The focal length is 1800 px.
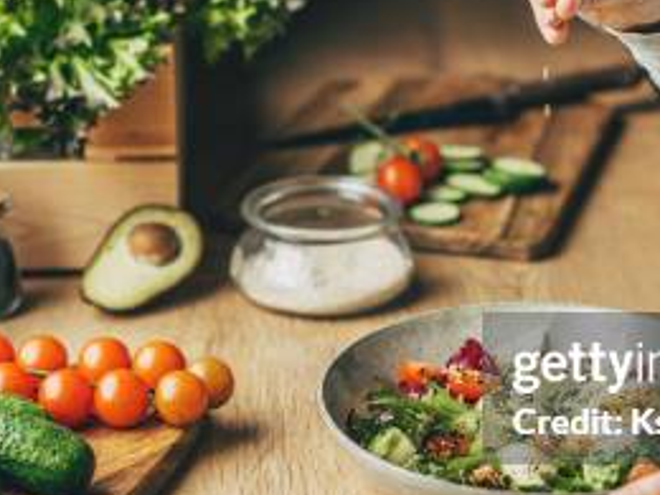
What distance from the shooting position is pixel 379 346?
1.45m

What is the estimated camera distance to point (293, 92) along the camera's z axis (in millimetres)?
2253

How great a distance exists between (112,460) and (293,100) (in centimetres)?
95

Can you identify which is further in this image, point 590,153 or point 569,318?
point 590,153

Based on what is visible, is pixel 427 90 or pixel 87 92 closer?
pixel 87 92

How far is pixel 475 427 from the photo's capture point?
4.41ft

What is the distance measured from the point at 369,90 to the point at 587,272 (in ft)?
1.81

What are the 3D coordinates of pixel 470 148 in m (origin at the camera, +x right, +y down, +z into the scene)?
(0.16, -0.11, 2.04)

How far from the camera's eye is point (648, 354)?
146cm

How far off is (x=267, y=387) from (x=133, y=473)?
0.22 m

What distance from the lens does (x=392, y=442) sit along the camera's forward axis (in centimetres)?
130

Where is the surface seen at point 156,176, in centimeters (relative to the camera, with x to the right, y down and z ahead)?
(-16, -7, 170)

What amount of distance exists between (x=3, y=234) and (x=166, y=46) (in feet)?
0.75

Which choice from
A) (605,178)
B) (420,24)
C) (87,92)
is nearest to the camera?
(87,92)

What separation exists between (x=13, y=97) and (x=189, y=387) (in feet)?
1.26

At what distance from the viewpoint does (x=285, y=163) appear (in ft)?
6.54

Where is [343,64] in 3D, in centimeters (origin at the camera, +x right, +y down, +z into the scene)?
(2, -24, 235)

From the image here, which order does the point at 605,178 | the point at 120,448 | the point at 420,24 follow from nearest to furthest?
the point at 120,448, the point at 605,178, the point at 420,24

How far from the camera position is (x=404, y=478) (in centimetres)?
124

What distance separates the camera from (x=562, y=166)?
1979 millimetres

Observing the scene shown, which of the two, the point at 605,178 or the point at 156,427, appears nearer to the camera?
the point at 156,427

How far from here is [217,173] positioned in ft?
6.52

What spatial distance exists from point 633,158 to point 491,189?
9.7 inches
